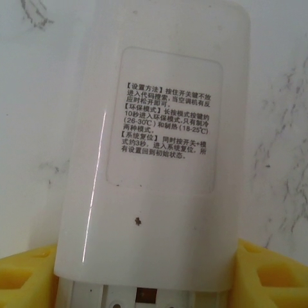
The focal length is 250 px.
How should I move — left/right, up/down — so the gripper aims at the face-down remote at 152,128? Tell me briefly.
0.3 cm right and 4.8 cm up, roughly.
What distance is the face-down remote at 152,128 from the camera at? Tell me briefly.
Somewhere near 7.6 cm.
